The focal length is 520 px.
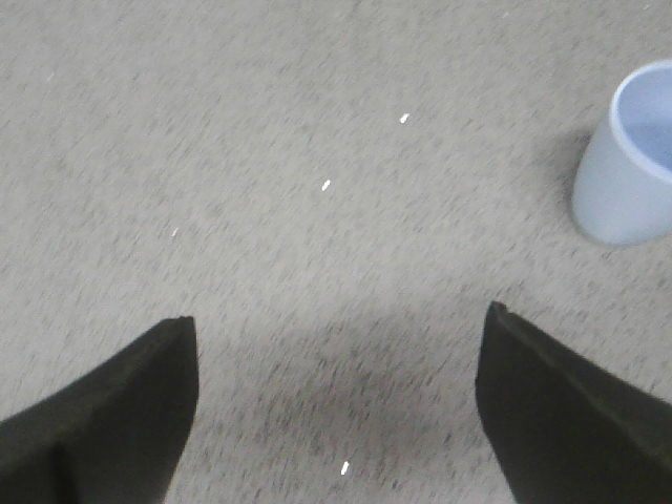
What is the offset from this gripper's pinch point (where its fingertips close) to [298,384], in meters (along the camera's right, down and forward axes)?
(-0.023, 0.061, 0.202)

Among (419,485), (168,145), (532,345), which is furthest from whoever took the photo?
(168,145)

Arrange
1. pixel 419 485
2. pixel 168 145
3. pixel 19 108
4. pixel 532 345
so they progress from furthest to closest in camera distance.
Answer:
pixel 19 108, pixel 168 145, pixel 419 485, pixel 532 345

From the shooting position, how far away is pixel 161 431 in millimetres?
96

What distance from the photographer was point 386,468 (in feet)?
0.971

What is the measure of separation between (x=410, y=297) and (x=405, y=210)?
0.209 feet

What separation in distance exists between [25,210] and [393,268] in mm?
273

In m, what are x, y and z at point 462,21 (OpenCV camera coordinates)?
(0.104, -0.174, 0.432)

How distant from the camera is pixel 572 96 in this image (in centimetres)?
39.4

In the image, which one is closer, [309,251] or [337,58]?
[309,251]

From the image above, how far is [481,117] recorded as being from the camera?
39.1 centimetres

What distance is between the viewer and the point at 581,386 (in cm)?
7.9

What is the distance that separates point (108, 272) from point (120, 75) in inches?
6.94

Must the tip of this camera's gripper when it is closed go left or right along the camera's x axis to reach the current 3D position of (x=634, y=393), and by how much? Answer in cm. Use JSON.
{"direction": "right", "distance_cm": 4.5}

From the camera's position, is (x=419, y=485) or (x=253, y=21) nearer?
(x=419, y=485)

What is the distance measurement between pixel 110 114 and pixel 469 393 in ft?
1.111

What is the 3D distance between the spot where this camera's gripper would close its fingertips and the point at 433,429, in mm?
212

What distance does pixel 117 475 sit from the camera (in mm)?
78

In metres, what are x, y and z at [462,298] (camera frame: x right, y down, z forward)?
(0.081, 0.044, 0.334)

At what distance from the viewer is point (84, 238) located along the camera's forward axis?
14.63 inches

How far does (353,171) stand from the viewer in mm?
379

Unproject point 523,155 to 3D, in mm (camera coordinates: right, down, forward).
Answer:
(134, -54, 375)

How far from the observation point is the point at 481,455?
11.64 inches

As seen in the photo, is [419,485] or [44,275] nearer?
[419,485]

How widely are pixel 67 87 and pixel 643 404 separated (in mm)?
468

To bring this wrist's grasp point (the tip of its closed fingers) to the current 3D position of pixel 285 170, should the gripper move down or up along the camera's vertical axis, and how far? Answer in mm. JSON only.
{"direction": "up", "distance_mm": 78}

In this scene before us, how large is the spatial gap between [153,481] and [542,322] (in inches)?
11.08
